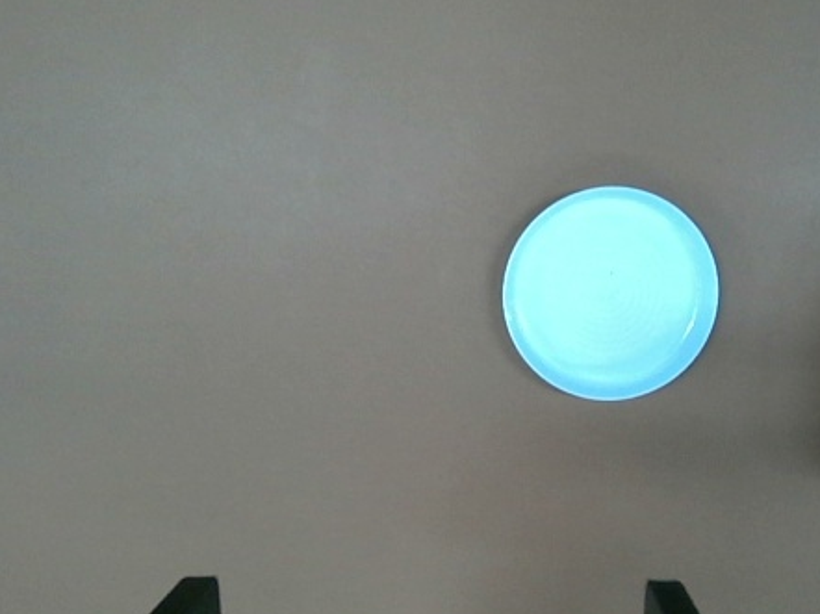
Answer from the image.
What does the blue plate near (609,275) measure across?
18.6 cm.
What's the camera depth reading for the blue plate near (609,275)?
63.3 cm.
